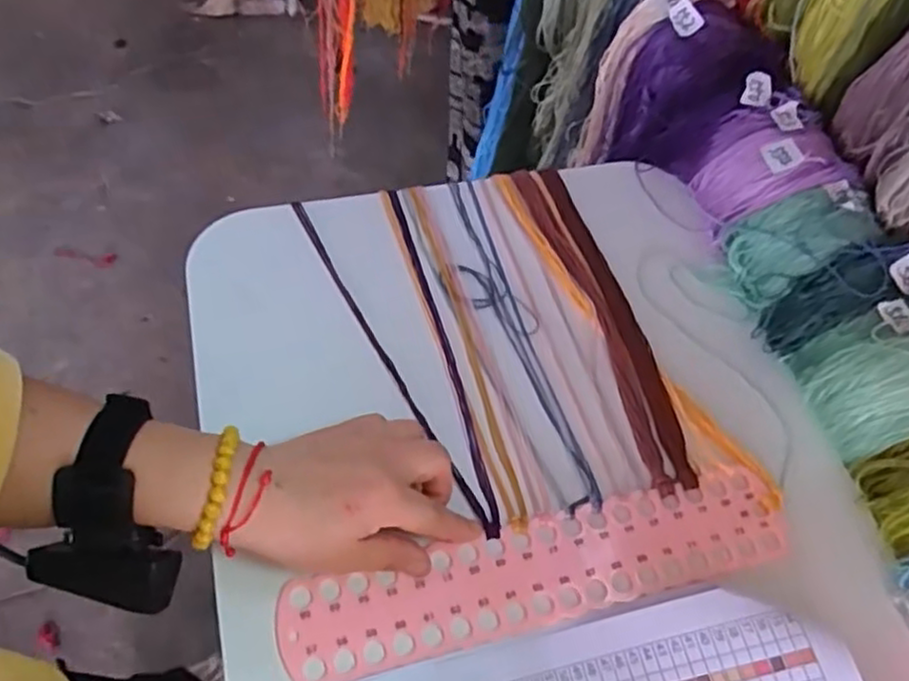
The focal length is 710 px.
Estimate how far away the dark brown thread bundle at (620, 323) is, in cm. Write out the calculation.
Endpoints: (545, 172), (697, 482)
Actual size ~ 23.7 cm
Apparent size = sqrt((697 - 545)**2 + (482 - 172)**2) = 345 px
Depth = focal length * actual size / apparent size = 710 * 23.7 / 345 = 48.8 cm
